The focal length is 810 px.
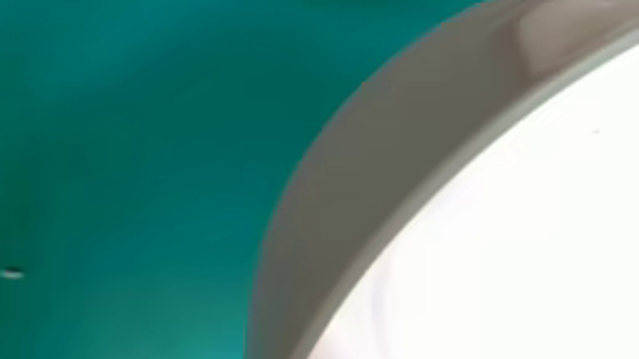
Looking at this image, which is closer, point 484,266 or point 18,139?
point 484,266

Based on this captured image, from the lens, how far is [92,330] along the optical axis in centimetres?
24.7

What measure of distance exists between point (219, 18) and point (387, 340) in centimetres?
12.6

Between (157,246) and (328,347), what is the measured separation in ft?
0.43

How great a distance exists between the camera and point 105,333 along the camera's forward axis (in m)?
0.25

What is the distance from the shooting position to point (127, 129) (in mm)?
229

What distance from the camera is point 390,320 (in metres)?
0.13

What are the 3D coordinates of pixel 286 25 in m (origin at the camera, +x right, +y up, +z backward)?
(-0.010, 0.044, -0.229)

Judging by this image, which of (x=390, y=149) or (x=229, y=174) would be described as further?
(x=229, y=174)

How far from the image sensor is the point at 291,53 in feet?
0.76

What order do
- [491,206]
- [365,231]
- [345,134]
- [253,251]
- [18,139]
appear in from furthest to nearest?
1. [253,251]
2. [18,139]
3. [491,206]
4. [345,134]
5. [365,231]

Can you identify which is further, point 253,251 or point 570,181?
point 253,251

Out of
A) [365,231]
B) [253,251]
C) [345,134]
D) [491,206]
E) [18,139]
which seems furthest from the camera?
[253,251]

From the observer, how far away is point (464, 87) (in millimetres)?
78

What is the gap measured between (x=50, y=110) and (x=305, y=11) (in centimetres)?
7.8

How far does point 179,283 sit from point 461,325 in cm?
13.4

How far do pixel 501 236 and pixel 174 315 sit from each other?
0.486ft

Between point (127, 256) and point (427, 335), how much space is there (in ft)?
0.44

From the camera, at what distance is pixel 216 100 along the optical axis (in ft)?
0.76

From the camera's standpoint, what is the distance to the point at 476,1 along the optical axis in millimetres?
237

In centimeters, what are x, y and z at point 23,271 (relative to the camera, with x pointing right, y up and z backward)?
(-8.9, -2.8, -23.6)

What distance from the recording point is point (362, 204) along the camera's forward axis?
0.251 ft

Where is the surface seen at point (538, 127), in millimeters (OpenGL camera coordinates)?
(31, 8, -118)
